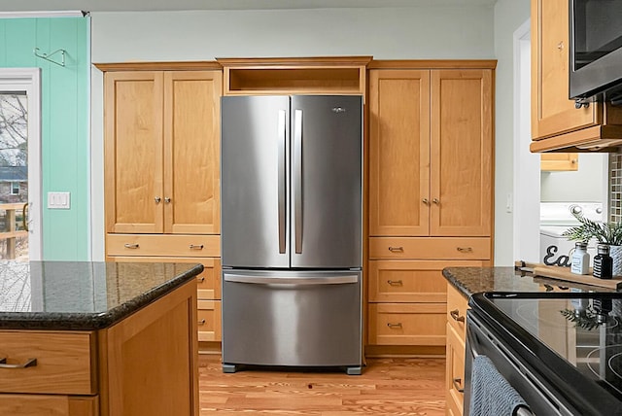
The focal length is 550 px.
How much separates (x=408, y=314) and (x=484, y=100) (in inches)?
60.4

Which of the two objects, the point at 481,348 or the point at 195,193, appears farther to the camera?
the point at 195,193

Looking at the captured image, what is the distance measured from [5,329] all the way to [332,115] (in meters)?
2.38

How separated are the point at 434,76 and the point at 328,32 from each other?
2.71 feet

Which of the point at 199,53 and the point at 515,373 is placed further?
the point at 199,53

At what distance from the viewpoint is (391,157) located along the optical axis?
147 inches

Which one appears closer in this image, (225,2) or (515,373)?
(515,373)

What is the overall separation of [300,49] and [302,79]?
0.21 m

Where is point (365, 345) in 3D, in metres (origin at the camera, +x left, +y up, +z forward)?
(-0.38, -0.95, 3.78)

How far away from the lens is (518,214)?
3.28 metres

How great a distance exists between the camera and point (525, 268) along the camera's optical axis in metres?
2.18

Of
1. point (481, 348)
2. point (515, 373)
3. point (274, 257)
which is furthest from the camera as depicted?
point (274, 257)

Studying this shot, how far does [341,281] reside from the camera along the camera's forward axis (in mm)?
3422

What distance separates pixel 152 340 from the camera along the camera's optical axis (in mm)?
1729

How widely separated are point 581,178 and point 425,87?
233 centimetres

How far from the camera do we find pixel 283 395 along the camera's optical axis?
3.16 m

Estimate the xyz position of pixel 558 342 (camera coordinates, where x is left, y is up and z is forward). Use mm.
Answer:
(-494, -269, 1093)

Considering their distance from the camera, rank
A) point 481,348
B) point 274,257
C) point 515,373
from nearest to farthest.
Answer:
point 515,373 → point 481,348 → point 274,257

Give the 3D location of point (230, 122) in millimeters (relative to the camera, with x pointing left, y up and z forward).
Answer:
(503, 534, 3436)

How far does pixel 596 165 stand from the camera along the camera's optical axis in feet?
17.0

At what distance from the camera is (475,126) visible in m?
3.71

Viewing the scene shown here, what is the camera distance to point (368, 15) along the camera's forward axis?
12.7 ft

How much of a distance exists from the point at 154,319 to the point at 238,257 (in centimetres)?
174
